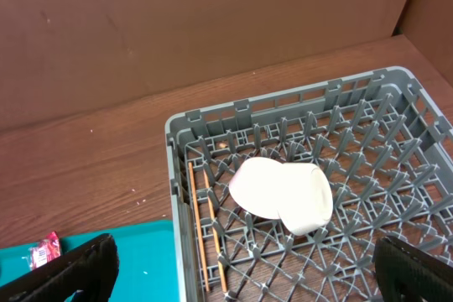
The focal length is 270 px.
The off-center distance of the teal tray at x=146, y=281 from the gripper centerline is 17.2cm to the left.
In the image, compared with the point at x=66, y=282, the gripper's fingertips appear higher.
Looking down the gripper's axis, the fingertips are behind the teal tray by 25.5cm.
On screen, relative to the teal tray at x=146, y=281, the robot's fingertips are higher.
